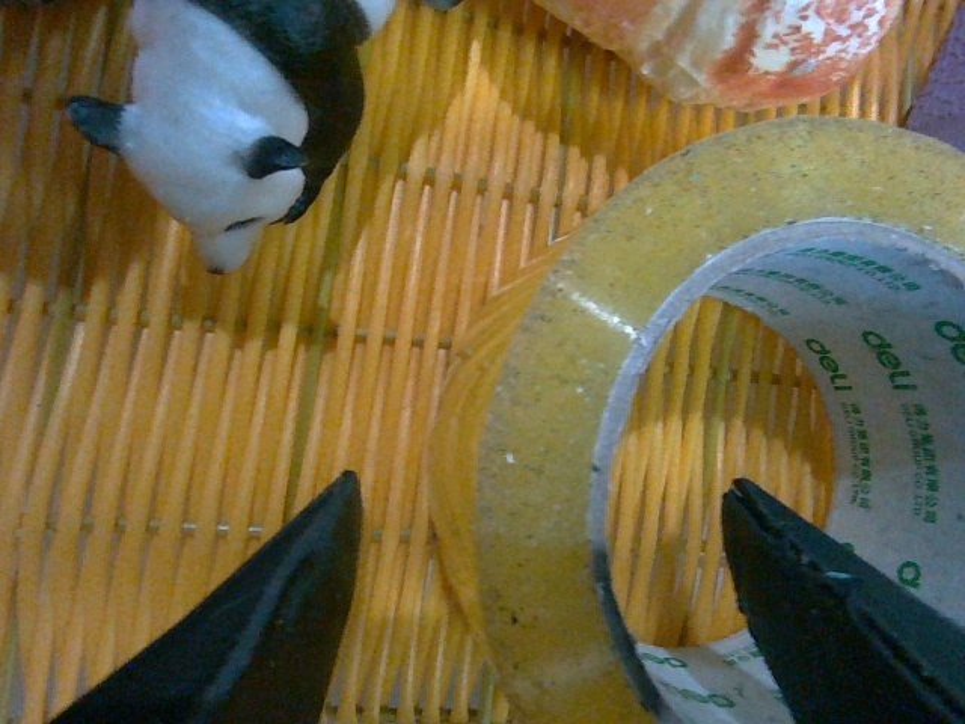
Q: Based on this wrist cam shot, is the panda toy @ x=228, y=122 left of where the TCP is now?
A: Yes
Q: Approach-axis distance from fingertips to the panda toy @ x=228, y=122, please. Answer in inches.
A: 0.4
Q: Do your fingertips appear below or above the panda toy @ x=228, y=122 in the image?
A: Below
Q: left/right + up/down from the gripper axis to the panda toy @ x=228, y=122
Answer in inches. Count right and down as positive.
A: [-1.7, -2.3]
